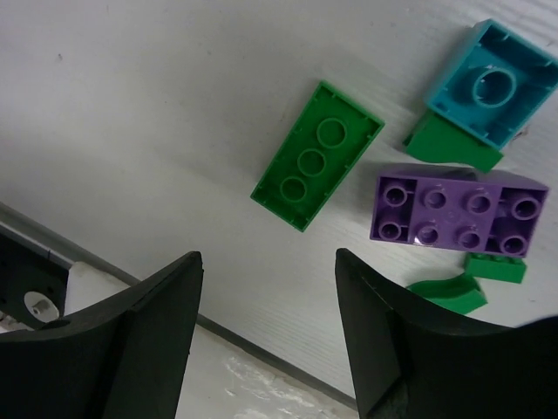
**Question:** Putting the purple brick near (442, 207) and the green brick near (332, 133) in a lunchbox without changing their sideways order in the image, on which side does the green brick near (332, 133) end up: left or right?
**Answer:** Left.

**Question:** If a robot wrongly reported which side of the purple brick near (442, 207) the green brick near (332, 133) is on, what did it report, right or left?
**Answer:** Right.

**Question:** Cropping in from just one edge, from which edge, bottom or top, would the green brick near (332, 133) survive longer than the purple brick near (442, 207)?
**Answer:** Bottom.

